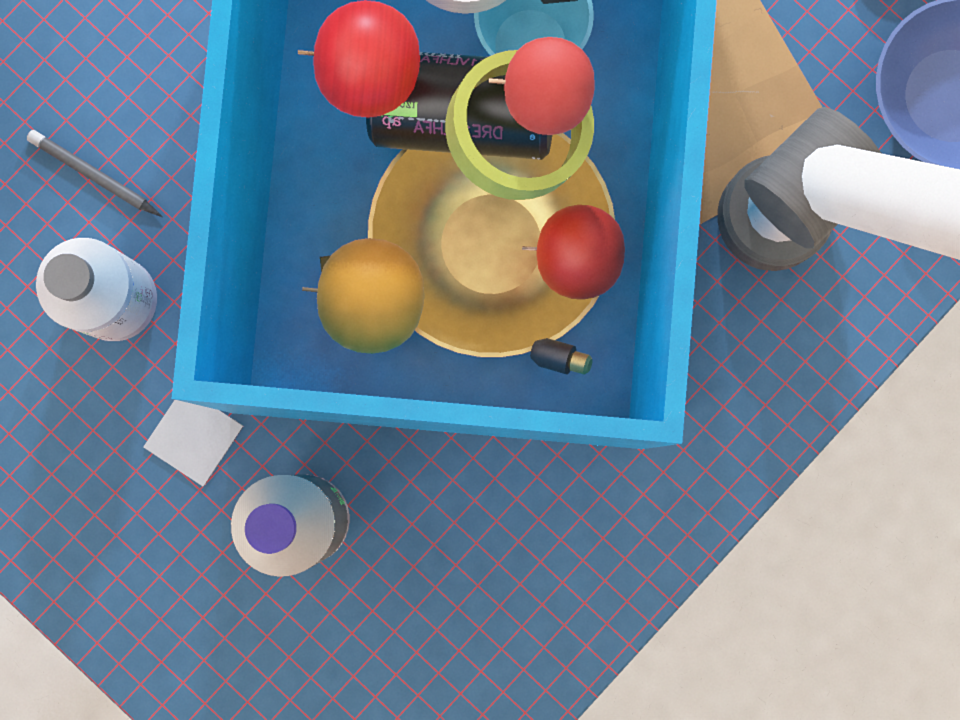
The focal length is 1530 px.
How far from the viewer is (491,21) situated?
110.4cm

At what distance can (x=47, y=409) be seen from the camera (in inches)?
44.00

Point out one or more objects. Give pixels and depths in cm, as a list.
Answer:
- pen (90, 172): 112.1 cm
- bottle (96, 290): 101.1 cm

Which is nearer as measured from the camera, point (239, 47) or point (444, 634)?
point (239, 47)

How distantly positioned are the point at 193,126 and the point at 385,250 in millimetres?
221

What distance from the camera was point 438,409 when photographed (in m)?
0.897

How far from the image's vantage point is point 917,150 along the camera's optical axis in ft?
3.635

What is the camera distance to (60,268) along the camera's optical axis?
0.993 meters

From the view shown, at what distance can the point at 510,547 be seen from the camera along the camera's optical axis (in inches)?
43.71

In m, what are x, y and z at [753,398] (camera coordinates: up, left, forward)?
(-0.028, -0.200, 1.118)

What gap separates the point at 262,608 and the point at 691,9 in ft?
1.693

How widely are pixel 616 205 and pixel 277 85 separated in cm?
26.3

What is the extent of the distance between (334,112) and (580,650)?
432mm

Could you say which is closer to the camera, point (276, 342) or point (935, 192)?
point (935, 192)

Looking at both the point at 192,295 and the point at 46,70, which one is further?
the point at 46,70

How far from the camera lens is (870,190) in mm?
874

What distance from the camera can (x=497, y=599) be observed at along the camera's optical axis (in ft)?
3.634

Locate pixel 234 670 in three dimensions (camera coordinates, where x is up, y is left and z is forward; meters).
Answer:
(-0.224, 0.177, 1.104)
